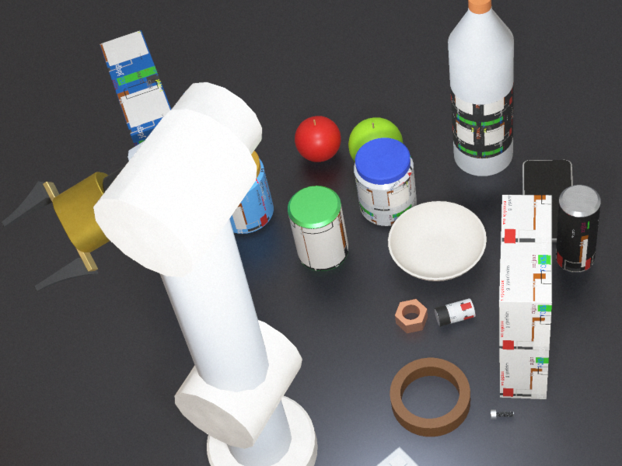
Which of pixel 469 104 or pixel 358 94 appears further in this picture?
pixel 358 94

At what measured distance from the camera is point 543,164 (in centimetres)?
172.7

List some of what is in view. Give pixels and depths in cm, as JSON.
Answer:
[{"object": "nut", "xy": [408, 309], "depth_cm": 160.4}, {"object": "can", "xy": [318, 227], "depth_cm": 158.8}]

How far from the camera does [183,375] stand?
5.245ft

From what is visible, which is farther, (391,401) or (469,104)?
(469,104)

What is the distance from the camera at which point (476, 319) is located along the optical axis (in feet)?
5.22

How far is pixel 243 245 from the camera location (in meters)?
1.72

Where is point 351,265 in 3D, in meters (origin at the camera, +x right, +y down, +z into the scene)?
(0.058, 0.046, 1.673)

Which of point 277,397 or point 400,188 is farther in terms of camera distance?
point 400,188

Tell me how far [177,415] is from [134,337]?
146 mm

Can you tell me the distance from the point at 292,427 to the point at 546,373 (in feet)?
1.07

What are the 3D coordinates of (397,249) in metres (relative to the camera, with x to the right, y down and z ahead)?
(0.122, 0.024, 1.656)

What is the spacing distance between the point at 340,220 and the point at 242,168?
1.808 feet

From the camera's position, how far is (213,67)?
195.4cm

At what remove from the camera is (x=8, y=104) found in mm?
1964

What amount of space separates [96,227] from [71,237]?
0.03 m

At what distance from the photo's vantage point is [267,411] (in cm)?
133.5

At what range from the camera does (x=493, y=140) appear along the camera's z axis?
66.10 inches
